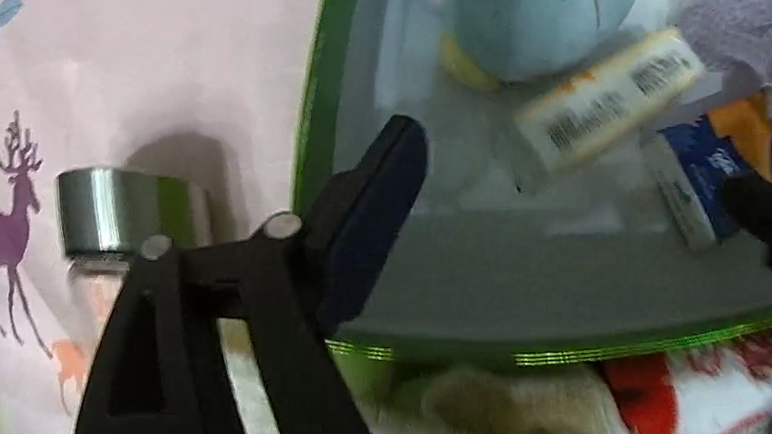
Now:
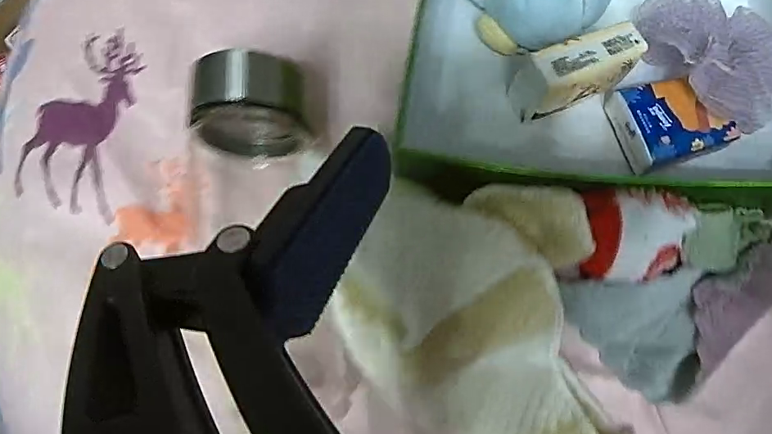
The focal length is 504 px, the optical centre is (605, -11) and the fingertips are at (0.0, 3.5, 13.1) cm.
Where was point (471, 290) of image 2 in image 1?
out of view
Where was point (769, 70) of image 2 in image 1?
out of view
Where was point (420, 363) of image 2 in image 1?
out of view
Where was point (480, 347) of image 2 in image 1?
out of view
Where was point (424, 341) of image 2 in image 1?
out of view
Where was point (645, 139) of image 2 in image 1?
[705, 209]
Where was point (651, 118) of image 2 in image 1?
[712, 173]
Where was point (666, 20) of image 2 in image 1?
[726, 12]
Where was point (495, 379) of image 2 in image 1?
out of view
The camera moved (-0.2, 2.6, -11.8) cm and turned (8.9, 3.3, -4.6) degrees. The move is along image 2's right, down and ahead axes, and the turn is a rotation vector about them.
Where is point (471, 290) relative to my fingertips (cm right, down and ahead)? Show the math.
Same point in image 1: out of view, so can't triangulate
Depth: about 15.0 cm
Right of the camera: about -4.7 cm
Down from the camera: about 10.6 cm
Offset = (right, down, depth) - fingertips = (-4.7, 10.6, 15.0) - (0.0, 3.5, 13.1) = (-4.7, 7.1, 1.9) cm
Between the fingers? no
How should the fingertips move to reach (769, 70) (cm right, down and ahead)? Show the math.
Same point in image 1: out of view, so can't triangulate
Depth: about 33.9 cm
Right of the camera: about 11.6 cm
Down from the camera: about 5.7 cm
Offset = (right, down, depth) - fingertips = (11.6, 5.7, 33.9) - (0.0, 3.5, 13.1) = (11.6, 2.2, 20.8) cm
Between the fingers? no
